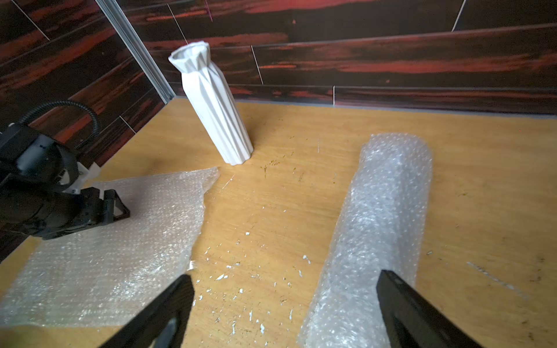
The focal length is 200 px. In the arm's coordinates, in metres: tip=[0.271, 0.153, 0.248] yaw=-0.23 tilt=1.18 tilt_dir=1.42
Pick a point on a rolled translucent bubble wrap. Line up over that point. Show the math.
Rolled translucent bubble wrap: at (388, 211)
Going straight down, the gripper lands at: (309, 324)
Gap right in the picture ≈ 0.110 m
Gap up in the picture ≈ 0.103 m
Picture right, in the arm's axes = (cos(yaw), sin(yaw)) = (cos(-0.23), sin(-0.23)) = (0.974, -0.228)
Picture up, in the arm's axes = (-sin(yaw), cos(yaw)) = (0.228, 0.974)
Move = gap right × picture right + gap up × picture up = 0.110 × (0.974, -0.228) + 0.103 × (0.228, 0.974) = (0.131, 0.075) m
Target = tip + move = (0.271, 0.153) + (0.131, 0.075) = (0.402, 0.228) m
Distance to move = √(0.131² + 0.075²) = 0.151 m
Already lined up (within 0.02 m)? 0.151 ≥ 0.02, so no
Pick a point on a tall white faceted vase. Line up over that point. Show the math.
Tall white faceted vase: at (215, 111)
Going straight down, the gripper lands at: (309, 324)
Gap right in the picture ≈ -0.150 m
Gap up in the picture ≈ 0.309 m
Picture right, in the arm's axes = (cos(yaw), sin(yaw)) = (cos(-0.23), sin(-0.23)) = (0.974, -0.228)
Picture up, in the arm's axes = (-sin(yaw), cos(yaw)) = (0.228, 0.974)
Move = gap right × picture right + gap up × picture up = -0.150 × (0.974, -0.228) + 0.309 × (0.228, 0.974) = (-0.076, 0.335) m
Target = tip + move = (0.271, 0.153) + (-0.076, 0.335) = (0.195, 0.488) m
Distance to move = √((-0.076)² + 0.335²) = 0.344 m
Already lined up (within 0.02 m)? 0.344 ≥ 0.02, so no
